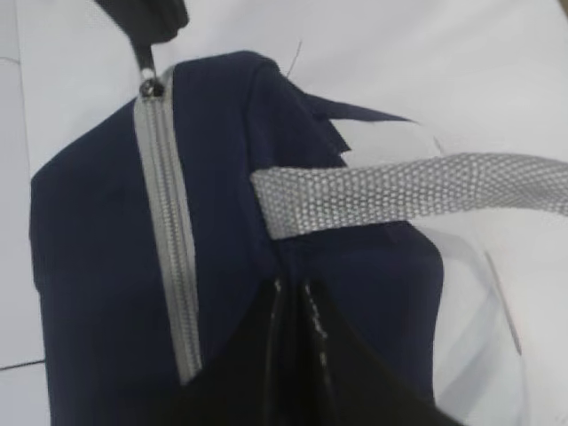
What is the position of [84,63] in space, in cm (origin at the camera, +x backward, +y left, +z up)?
(-41.2, 19.0, 12.9)

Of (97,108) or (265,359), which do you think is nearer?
(265,359)

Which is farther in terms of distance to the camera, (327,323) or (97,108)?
(97,108)

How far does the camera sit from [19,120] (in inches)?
18.24

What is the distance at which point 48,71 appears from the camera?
1.458 ft

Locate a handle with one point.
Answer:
(409, 195)

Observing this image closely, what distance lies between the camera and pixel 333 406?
0.213 ft

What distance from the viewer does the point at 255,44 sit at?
1.018ft

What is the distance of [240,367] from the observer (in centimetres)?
7.7

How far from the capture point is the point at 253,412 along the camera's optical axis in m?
0.063

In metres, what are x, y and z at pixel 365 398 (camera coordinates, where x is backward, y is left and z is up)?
(-0.067, -0.012, -0.030)

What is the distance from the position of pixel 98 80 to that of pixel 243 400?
39.5 cm

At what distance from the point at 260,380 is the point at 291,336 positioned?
26mm

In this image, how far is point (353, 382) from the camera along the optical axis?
0.072 metres

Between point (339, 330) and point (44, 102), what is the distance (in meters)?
0.450

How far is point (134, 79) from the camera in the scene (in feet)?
1.215

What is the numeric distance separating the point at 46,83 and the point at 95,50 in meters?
0.079
